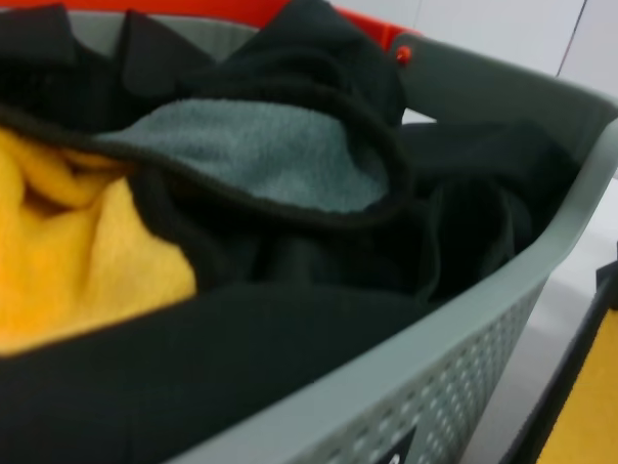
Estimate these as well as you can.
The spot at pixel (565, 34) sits 81.3 cm from the camera.
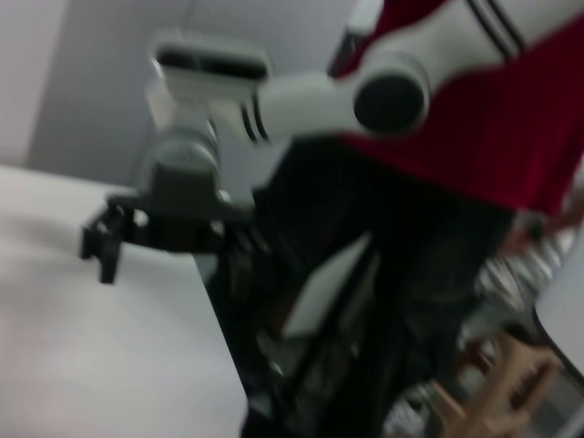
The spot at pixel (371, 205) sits 107.2 cm from the camera.
